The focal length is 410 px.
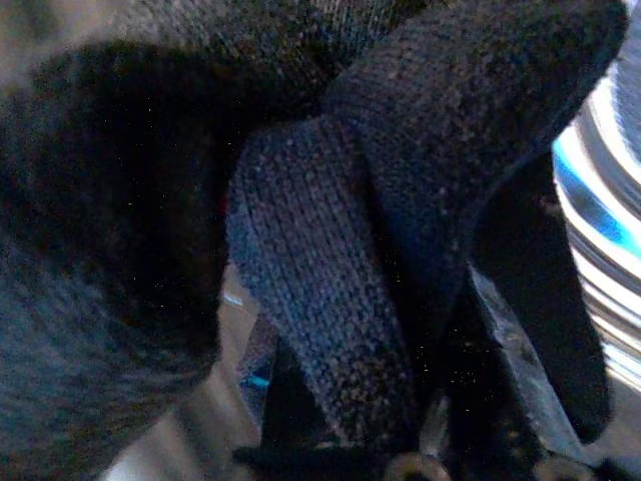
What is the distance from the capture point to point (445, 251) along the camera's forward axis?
51mm

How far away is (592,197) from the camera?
1.295 feet

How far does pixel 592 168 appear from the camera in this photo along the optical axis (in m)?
0.388

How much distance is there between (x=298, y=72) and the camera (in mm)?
53

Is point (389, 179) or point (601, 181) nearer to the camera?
point (389, 179)

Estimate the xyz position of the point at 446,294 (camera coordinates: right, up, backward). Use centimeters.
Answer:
(1.6, -0.8, -5.3)

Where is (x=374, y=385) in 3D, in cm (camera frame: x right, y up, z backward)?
(0.7, -1.9, -5.2)

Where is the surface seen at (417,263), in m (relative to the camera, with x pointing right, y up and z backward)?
(0.012, -0.003, -0.052)

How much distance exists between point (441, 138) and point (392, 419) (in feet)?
0.118

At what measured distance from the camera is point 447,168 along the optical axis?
48 mm

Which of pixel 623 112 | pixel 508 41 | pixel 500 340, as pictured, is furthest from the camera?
pixel 623 112

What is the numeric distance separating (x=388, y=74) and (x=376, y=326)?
1.19 inches

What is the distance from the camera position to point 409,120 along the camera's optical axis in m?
0.047

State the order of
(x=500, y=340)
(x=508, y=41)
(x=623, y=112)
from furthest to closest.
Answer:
(x=623, y=112) > (x=500, y=340) > (x=508, y=41)

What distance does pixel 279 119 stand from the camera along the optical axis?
5.6cm

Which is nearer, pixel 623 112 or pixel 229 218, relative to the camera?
pixel 229 218

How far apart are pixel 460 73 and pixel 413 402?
42 mm

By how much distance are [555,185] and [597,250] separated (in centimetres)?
38.2

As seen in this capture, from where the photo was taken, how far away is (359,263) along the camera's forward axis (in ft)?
0.161

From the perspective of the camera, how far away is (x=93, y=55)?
4.7cm

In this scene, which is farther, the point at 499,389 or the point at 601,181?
the point at 601,181

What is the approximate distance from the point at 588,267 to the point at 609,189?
0.078 meters

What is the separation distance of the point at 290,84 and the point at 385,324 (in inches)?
1.30
